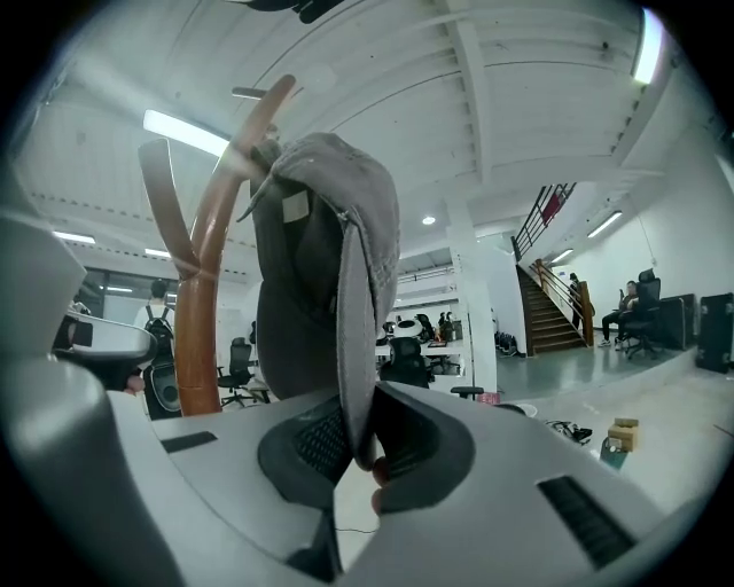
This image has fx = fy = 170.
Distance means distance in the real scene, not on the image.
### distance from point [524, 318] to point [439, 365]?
approx 1.95 meters

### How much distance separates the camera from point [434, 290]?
Approximately 6.45 meters.

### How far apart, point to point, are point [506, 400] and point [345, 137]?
The distance is about 3.11 meters.

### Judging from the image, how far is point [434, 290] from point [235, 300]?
They're about 6.56 meters apart.

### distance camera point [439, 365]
2.99 meters, roughly.

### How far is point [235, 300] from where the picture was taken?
Looks like 3.89 meters.

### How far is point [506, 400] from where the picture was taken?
Close to 1.43 meters.

